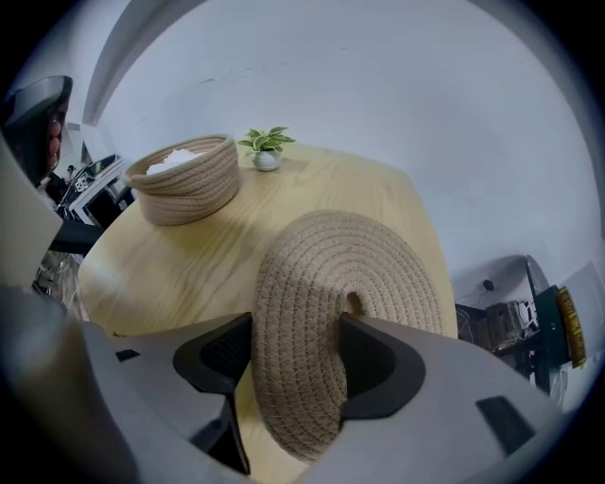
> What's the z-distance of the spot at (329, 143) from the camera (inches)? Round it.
15 inches.
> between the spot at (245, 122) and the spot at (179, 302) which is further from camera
The spot at (245, 122).
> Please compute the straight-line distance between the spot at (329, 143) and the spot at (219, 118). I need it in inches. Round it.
17 inches.
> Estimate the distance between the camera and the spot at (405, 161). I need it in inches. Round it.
13 inches.
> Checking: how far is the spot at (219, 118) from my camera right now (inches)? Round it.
15 inches.
